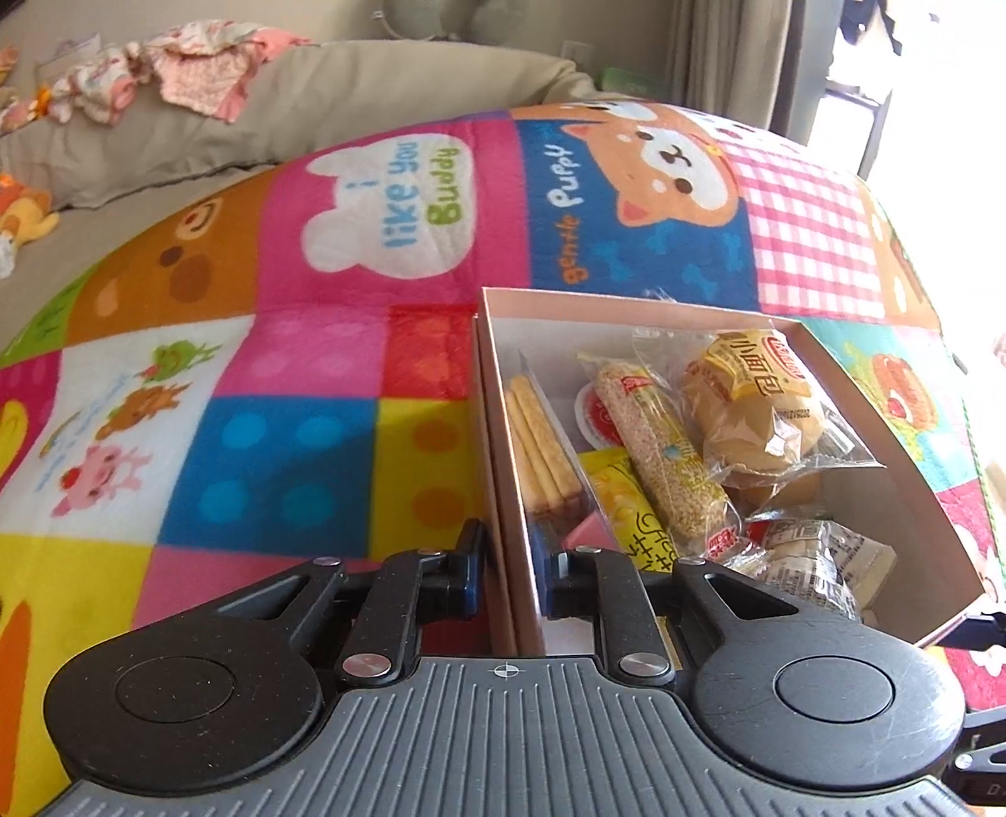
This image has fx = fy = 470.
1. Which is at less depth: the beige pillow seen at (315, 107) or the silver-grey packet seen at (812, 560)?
the silver-grey packet
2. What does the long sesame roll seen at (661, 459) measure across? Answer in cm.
2.5 centimetres
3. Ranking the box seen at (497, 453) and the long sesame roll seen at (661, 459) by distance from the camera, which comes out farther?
the long sesame roll
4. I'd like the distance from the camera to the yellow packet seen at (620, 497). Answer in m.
0.169 metres
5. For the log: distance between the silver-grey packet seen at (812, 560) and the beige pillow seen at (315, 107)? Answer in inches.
40.5 inches
